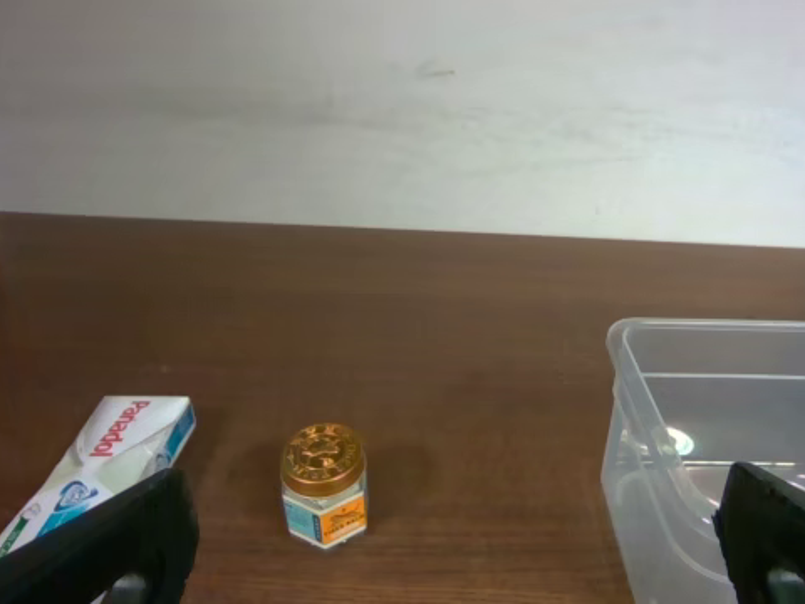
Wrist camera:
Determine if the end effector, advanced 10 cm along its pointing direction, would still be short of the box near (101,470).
Yes.
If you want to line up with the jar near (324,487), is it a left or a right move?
left
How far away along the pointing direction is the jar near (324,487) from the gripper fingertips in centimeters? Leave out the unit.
11.7
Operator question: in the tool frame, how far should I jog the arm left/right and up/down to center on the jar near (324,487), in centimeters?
6.4 to the left, then 11.4 down
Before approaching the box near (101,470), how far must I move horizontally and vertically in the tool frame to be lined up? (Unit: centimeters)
17.9 to the left, then 12.0 down
